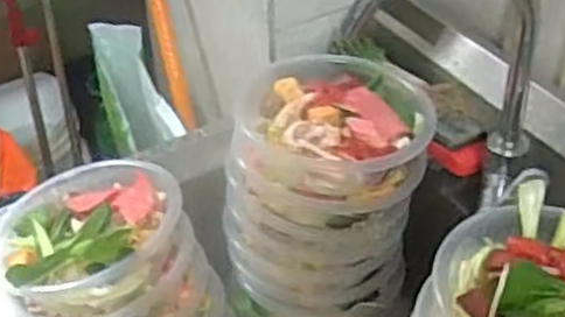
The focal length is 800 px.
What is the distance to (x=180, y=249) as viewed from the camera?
88.8cm

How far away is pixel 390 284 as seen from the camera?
1.070 metres

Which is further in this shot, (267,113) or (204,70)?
(204,70)

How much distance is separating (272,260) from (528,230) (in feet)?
1.028

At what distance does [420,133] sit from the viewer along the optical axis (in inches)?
35.45

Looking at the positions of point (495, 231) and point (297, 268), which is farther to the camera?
point (297, 268)

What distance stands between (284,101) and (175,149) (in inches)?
7.98

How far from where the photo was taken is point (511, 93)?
33.10 inches

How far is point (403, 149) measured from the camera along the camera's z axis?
2.934 feet

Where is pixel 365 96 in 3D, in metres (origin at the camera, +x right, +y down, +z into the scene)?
(0.096, -0.072, 0.944)

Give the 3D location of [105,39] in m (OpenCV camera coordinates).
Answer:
(-0.327, -0.221, 1.464)

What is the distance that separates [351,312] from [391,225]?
14.2cm

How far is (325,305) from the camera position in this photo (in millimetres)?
1010

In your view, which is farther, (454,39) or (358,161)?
(454,39)

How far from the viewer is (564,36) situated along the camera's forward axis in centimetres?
89.6

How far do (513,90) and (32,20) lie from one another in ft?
3.460

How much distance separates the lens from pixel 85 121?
1.960 m

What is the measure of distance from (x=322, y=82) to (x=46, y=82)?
2.804 ft

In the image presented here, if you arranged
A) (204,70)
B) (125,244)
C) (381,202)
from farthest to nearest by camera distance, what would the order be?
(204,70), (381,202), (125,244)

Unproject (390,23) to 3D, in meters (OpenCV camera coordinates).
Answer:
(0.137, -0.173, 1.053)

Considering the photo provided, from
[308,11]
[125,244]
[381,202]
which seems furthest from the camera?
[308,11]

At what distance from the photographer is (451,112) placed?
100.0 cm

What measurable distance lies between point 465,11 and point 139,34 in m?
0.667
